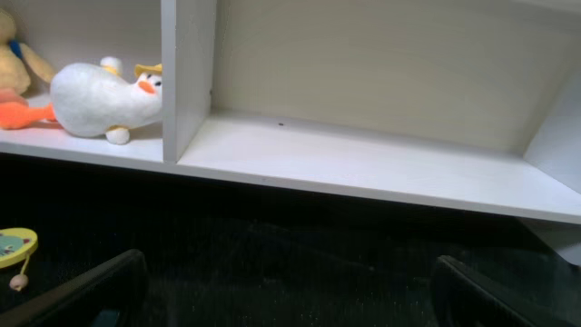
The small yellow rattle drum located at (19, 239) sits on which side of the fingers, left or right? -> Left
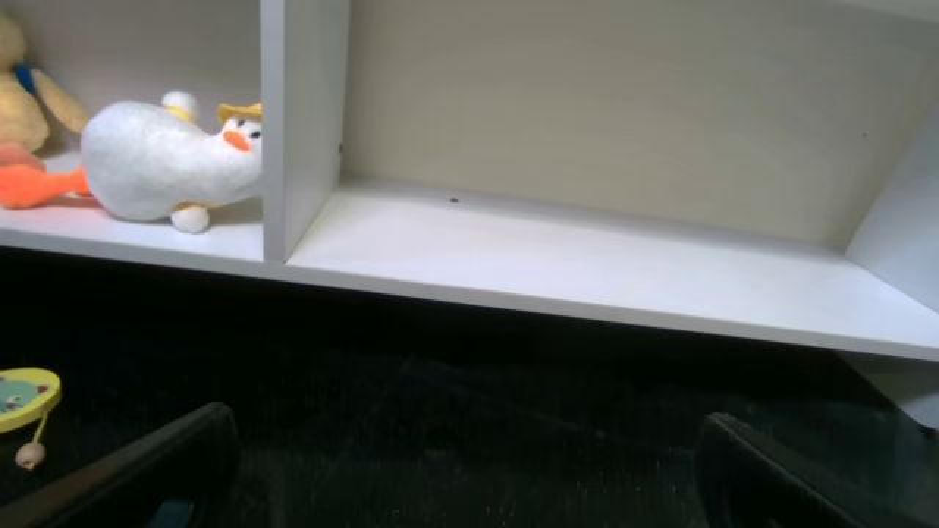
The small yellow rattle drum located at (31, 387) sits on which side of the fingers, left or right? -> Left
